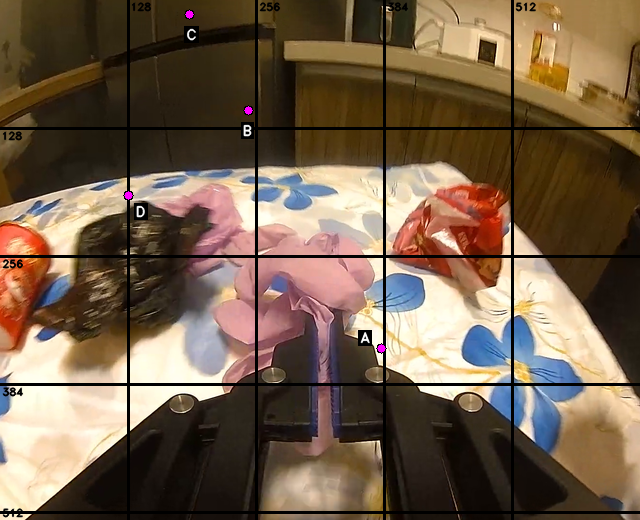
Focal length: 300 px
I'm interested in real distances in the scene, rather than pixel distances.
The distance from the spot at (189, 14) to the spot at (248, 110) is 33 centimeters.
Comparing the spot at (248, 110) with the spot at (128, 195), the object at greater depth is the spot at (248, 110).
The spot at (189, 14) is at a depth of 52 centimeters.
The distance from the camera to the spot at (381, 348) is 16 centimeters.
